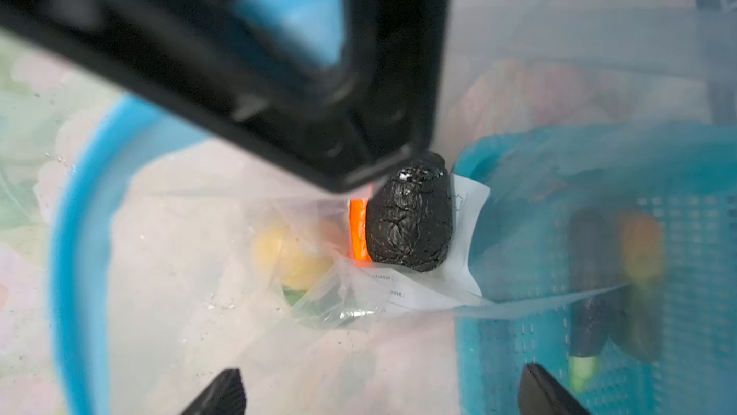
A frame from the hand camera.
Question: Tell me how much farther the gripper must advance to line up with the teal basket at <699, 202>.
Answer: 21.2 cm ahead.

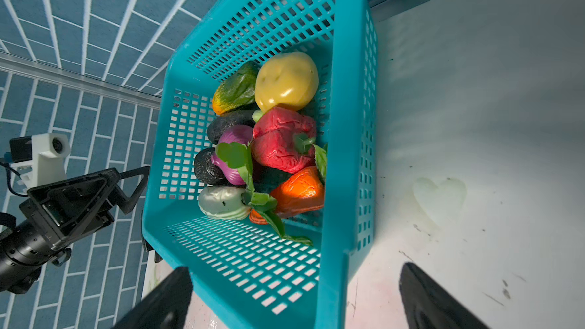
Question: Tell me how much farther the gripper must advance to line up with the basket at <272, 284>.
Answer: 3.9 cm ahead.

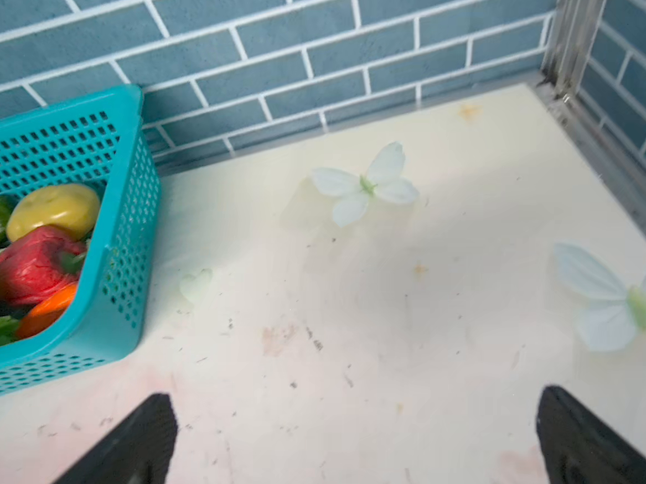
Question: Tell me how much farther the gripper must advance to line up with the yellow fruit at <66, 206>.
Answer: 27.1 cm ahead.

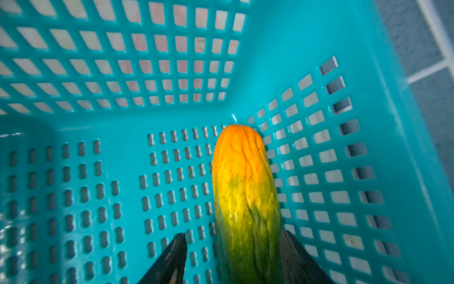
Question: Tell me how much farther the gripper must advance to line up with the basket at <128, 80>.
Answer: 4.6 cm ahead.

